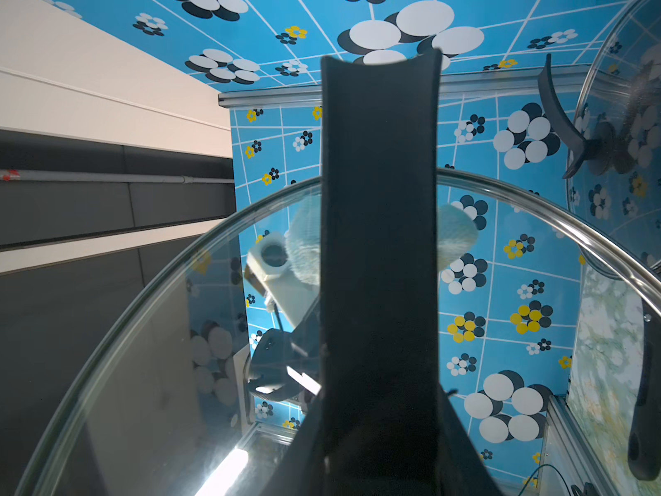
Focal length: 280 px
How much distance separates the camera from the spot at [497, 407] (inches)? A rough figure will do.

Approximately 28 inches.

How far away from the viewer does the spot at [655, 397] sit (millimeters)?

About 220 millimeters from the camera.

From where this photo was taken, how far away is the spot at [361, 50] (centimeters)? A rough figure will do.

53 centimeters or so.

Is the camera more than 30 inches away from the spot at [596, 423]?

nope

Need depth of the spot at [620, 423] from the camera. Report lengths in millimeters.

Estimated at 388 millimeters.

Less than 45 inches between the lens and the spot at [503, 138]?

yep

